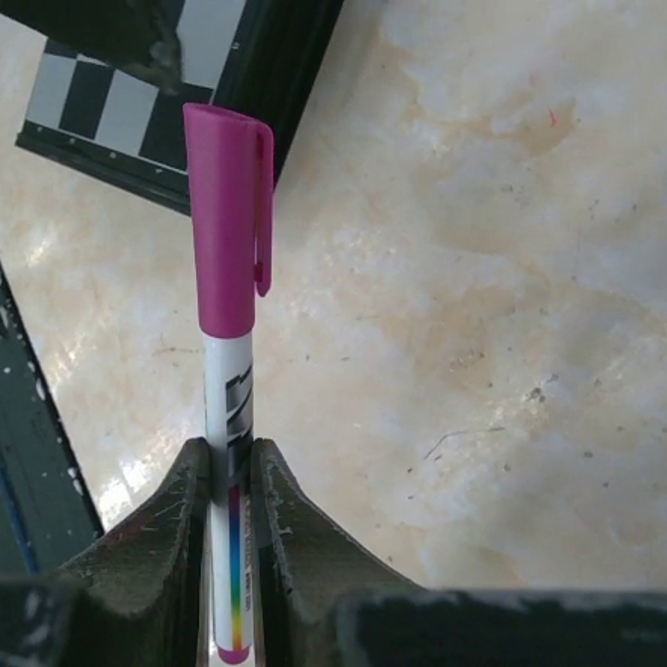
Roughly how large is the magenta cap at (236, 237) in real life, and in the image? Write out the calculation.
Physical size ≈ 4.0 cm
Opposite edges: (226, 110), (244, 334)
Size in the image = √((244 − 226)² + (334 − 110)²) = 225 px
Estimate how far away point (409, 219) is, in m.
0.248
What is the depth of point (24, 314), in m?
0.412
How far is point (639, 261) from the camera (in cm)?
19.8
